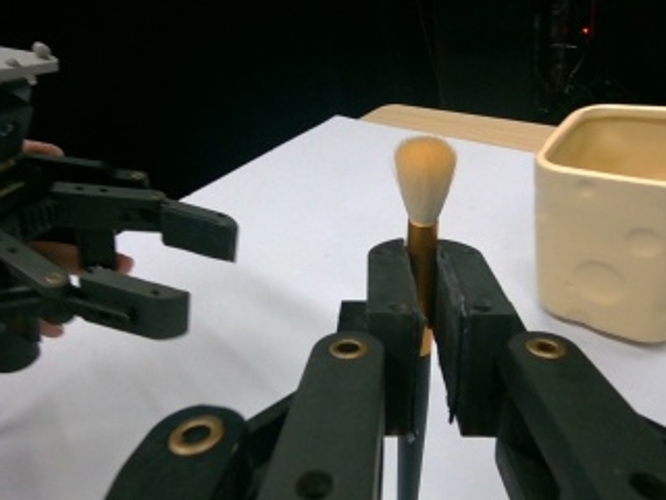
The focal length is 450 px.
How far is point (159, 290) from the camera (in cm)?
17.1
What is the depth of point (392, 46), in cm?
148.6
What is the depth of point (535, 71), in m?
1.59
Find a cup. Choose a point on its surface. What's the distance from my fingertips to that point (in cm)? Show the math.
Where the fingertips would meet: at (417, 275), depth ≈ 11.2 cm
Cup: at (631, 161), depth ≈ 27.1 cm
Ahead = object depth - fingertip depth = 27.1 - 11.2 = 15.9 cm
Right of the fingertips ≈ 14.2 cm
Down from the fingertips ≈ -5.9 cm
Straight-line distance = √(ahead² + right² + down²) = √(15.9² + 14.2² + (-5.9)²) = 22.1 cm
